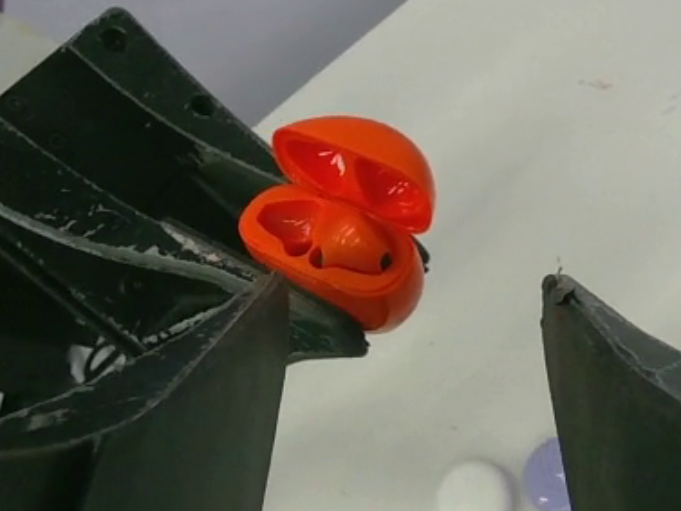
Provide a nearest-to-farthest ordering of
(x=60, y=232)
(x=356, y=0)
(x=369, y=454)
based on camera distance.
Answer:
1. (x=60, y=232)
2. (x=369, y=454)
3. (x=356, y=0)

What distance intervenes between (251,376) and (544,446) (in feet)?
1.241

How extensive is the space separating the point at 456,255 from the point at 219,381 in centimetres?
47.6

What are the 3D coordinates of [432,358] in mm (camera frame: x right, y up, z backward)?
(70, -76, -527)

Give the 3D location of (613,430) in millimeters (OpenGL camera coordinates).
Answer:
(37, -24, -93)

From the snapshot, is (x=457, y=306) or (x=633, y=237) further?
(x=457, y=306)

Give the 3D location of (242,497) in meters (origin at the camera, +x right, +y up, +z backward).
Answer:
(-0.014, -0.037, -0.113)

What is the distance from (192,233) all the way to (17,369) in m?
0.190

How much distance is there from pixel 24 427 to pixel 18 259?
14.9cm

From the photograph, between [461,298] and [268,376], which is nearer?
[268,376]

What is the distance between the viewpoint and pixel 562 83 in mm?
600

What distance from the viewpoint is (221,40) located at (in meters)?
0.749

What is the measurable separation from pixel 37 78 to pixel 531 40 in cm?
53.3

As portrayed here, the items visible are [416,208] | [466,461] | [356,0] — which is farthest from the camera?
[356,0]

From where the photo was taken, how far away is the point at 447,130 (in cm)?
63.6

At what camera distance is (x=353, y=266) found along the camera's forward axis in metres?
0.161

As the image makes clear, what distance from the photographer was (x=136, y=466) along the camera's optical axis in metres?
0.072

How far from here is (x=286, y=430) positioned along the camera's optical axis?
1.825ft

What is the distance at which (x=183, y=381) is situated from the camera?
3.64 inches

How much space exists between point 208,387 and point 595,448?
56 mm

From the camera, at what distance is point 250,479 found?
0.118 meters

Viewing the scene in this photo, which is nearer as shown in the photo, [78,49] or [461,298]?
[78,49]

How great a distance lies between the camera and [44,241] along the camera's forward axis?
20.3cm
